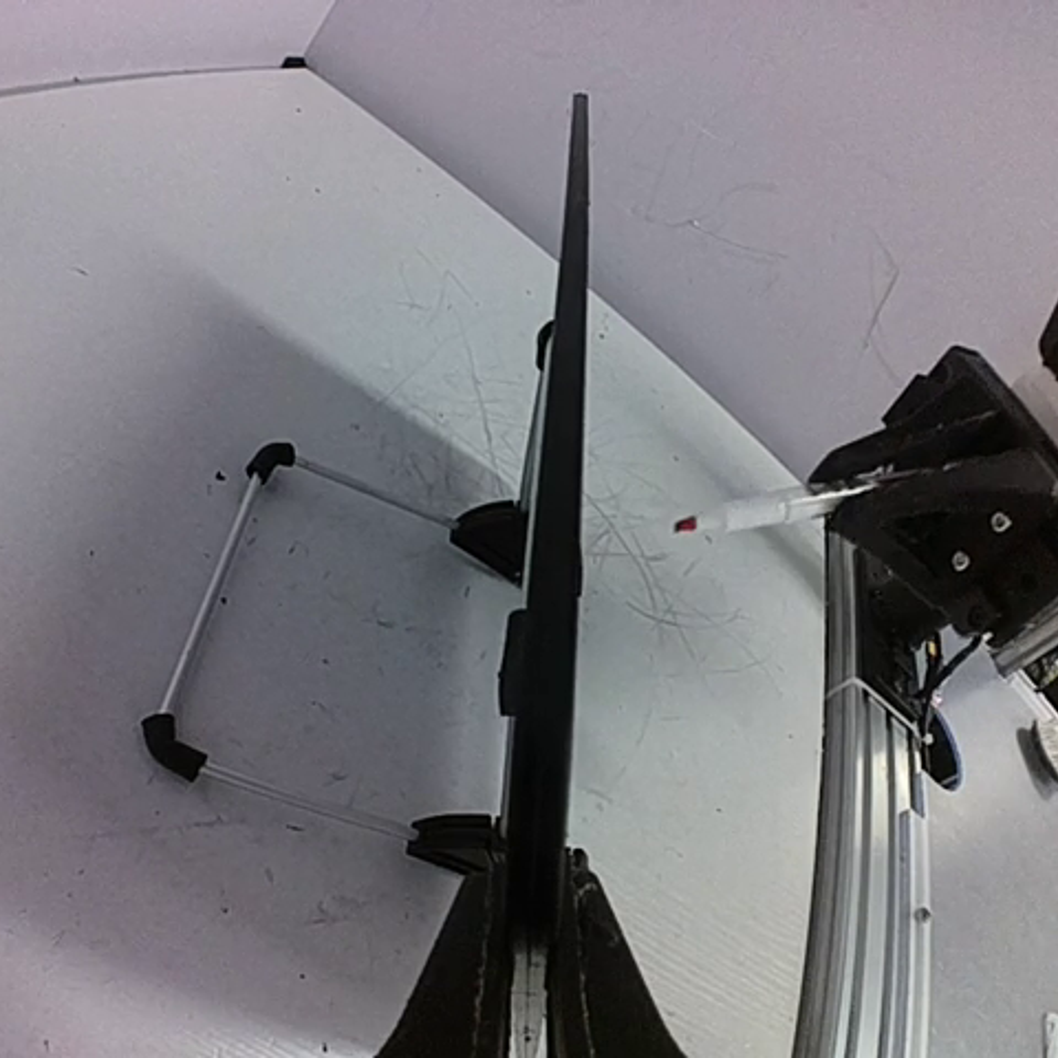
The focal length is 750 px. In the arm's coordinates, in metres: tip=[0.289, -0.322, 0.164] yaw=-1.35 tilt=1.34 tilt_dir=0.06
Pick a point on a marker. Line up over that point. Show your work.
Marker: at (752, 512)
Where the gripper would land: (240, 1014)
Offset right in the image ~ 0.067 m
Offset up in the image ~ 0.117 m
Image right, in the arm's axes = (cos(yaw), sin(yaw)) = (cos(-1.35), sin(-1.35)) = (0.219, -0.976)
Image up, in the arm's axes = (-sin(yaw), cos(yaw)) = (0.976, 0.219)
Move = offset right * image right + offset up * image up = 0.067 * (0.219, -0.976) + 0.117 * (0.976, 0.219) = (0.129, -0.040) m
Goal = tip + move = (0.289, -0.322) + (0.129, -0.040) = (0.418, -0.362) m
Distance to move = sqrt(0.129**2 + (-0.040)**2) = 0.135 m
Already lined up (within 0.02 m)? 0.135 >= 0.02, so no
